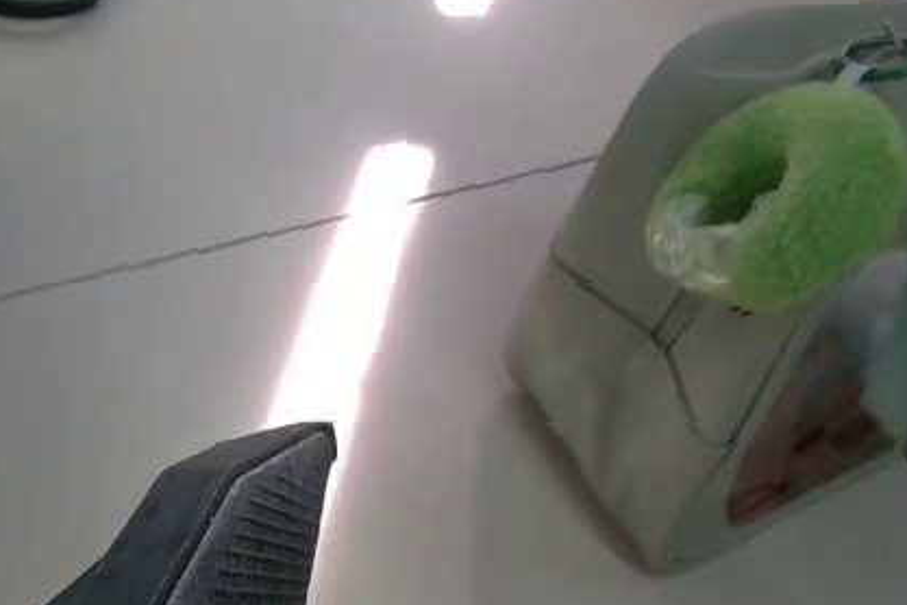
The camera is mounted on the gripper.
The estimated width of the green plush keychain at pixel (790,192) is 0.058 meters.
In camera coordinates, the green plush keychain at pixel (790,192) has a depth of 0.182 meters.
